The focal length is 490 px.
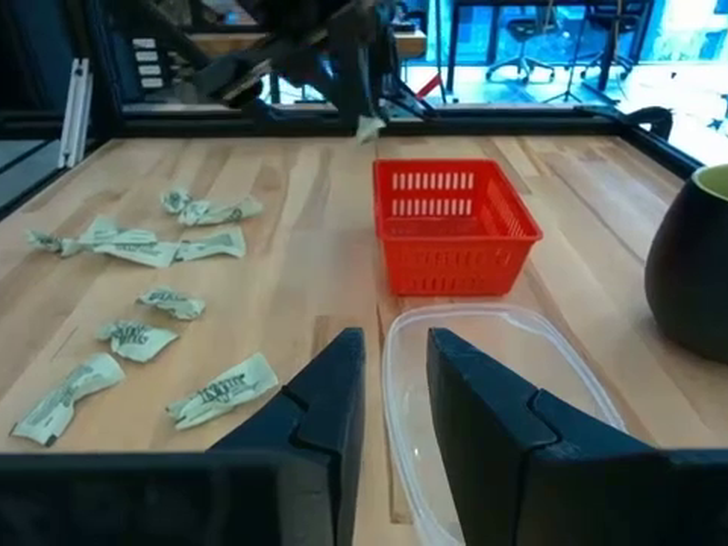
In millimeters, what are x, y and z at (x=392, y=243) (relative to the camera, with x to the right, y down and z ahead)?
(19, -20, 335)

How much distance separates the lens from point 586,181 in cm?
56.0

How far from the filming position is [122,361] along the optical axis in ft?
1.01

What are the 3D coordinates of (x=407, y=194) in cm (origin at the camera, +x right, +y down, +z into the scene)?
(4.0, -7.3, 46.2)

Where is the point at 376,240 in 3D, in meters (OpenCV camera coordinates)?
(0.011, -0.029, 0.443)

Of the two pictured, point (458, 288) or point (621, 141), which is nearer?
point (458, 288)

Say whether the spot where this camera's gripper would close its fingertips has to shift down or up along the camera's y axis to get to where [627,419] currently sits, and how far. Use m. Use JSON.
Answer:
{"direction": "down", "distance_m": 0.062}

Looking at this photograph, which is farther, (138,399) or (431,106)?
(431,106)

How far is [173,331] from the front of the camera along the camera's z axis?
0.34 metres

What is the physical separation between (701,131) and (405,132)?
3558mm

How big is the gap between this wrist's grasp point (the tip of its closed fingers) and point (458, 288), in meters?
0.26

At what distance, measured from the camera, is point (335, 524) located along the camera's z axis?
2.52 inches

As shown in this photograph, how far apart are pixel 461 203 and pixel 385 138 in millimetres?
268

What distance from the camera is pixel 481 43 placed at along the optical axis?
12.327ft

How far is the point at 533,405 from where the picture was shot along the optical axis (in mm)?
71

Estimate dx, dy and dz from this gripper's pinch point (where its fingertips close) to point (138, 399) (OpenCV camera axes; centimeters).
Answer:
(-13.9, 5.5, 17.4)

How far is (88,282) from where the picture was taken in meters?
0.38

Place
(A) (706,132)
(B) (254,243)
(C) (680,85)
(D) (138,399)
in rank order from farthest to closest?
(C) (680,85)
(A) (706,132)
(B) (254,243)
(D) (138,399)

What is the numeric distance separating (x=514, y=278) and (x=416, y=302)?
72 millimetres

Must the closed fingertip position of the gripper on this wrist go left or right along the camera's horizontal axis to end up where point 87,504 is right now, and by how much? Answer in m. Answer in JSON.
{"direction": "left", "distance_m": 0.030}

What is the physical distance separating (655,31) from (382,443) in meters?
4.48

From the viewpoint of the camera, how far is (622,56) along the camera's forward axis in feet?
12.36

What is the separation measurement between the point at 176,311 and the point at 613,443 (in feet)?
1.06

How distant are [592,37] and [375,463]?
4.25m

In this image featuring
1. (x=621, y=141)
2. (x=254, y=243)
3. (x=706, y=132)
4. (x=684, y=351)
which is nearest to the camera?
(x=684, y=351)

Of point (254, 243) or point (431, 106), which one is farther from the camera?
point (431, 106)

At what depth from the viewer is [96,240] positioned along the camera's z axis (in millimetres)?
416
